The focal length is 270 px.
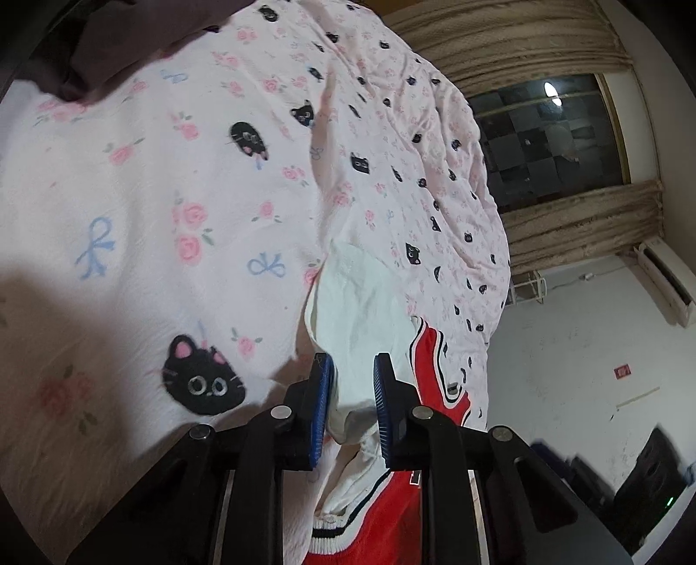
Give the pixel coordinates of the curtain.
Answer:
(522,47)

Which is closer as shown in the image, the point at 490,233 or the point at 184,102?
the point at 184,102

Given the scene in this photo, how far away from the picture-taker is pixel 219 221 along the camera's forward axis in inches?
4.02

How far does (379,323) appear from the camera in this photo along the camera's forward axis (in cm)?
17.2

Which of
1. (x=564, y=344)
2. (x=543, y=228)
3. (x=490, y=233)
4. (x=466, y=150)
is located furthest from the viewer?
(x=543, y=228)

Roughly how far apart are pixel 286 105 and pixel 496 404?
1.783 m

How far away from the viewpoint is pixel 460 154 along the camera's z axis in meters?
0.604

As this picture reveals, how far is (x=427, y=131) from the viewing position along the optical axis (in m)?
0.554

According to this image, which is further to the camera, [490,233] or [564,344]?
[564,344]

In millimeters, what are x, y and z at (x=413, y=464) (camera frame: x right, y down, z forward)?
(19, 51, 65)

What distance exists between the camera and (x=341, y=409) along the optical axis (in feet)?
0.379

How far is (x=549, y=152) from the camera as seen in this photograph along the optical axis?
1.386 metres

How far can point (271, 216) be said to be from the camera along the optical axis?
0.427 feet

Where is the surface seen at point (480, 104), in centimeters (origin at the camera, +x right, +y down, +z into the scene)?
(95.4, -136.0, 140.2)

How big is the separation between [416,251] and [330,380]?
0.254m

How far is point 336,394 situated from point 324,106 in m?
0.270

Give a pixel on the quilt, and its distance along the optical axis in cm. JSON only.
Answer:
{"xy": [182, 183], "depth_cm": 8.6}

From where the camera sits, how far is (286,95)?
0.179 m

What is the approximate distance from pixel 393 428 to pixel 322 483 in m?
0.061
